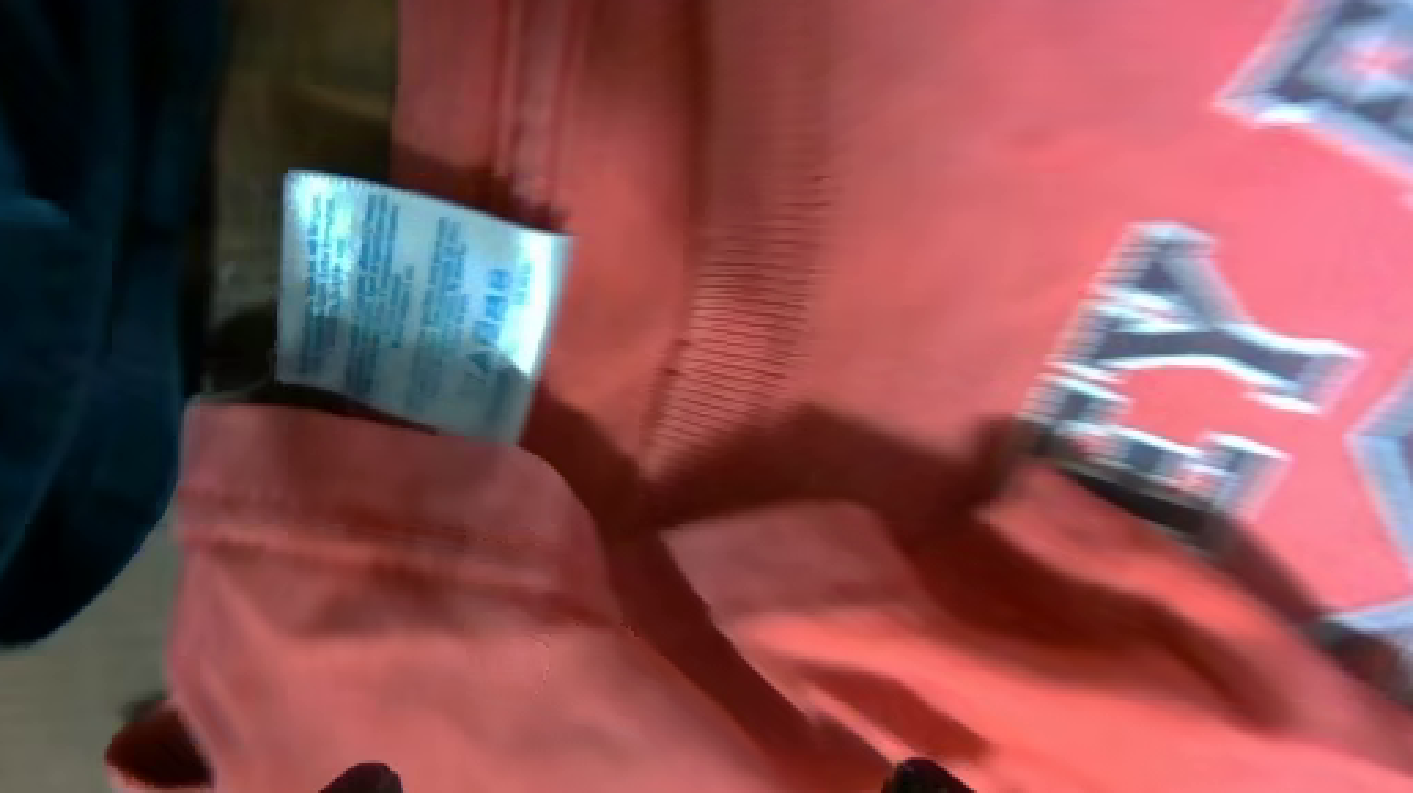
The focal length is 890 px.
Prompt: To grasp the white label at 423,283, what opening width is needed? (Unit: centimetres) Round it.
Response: 4

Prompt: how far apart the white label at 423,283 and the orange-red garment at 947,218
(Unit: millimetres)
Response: 73

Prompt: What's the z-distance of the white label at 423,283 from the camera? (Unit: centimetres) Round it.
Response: 12

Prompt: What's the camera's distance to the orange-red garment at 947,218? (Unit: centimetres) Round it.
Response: 13

